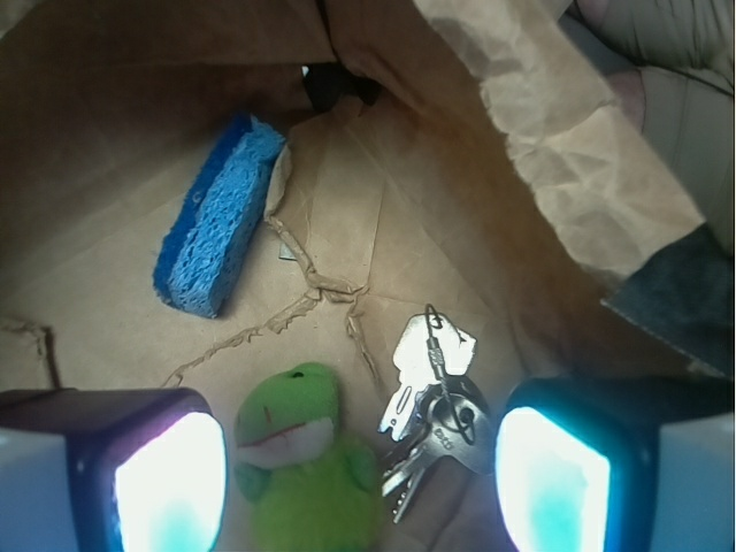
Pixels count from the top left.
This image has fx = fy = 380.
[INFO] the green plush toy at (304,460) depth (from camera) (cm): 11.4
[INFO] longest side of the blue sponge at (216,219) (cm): 7.3
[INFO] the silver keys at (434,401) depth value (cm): 14.8
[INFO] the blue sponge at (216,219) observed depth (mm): 127
